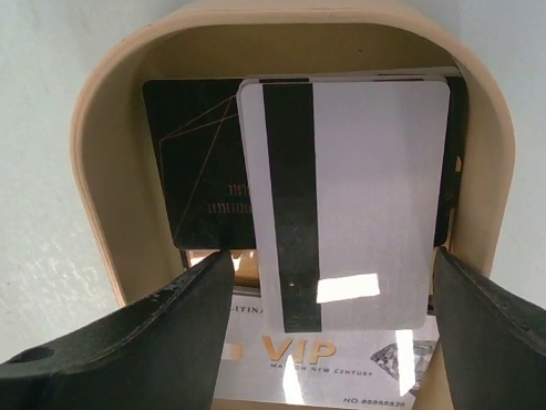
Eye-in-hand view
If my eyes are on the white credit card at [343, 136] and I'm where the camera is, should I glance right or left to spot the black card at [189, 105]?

left

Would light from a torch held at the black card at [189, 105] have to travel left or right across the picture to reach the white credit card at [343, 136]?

right

